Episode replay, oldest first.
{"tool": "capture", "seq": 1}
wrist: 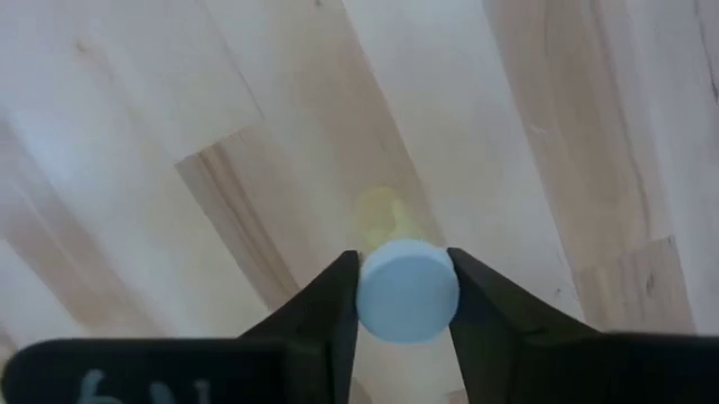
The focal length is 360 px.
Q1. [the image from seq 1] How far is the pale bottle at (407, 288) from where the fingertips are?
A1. 2.4 centimetres away.

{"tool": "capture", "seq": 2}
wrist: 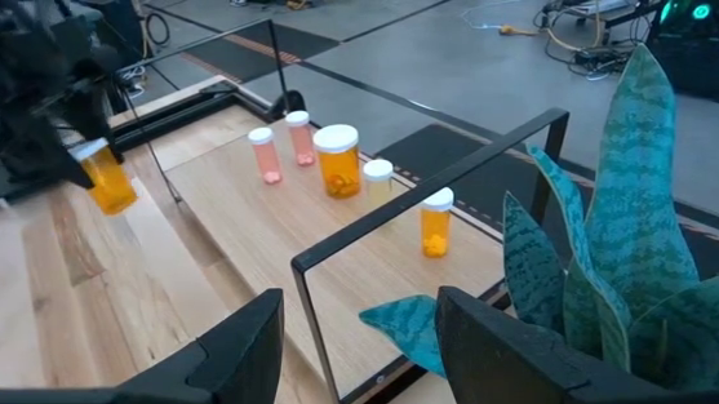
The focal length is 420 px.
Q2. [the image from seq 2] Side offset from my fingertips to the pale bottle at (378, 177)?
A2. That's 3.9 centimetres to the right.

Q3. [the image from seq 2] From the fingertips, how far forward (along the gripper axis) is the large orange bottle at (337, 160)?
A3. 32.0 centimetres or so.

